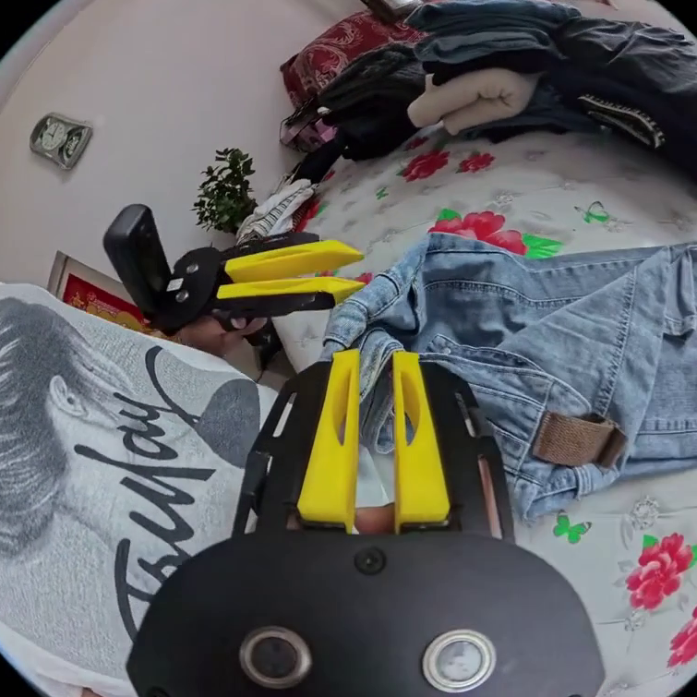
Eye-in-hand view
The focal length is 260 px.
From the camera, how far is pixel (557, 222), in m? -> 0.240 m
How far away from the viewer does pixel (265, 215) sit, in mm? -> 724 mm
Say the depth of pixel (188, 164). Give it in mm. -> 950 mm
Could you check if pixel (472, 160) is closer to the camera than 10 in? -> no
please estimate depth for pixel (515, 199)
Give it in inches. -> 11.7 in
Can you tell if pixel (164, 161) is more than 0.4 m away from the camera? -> yes
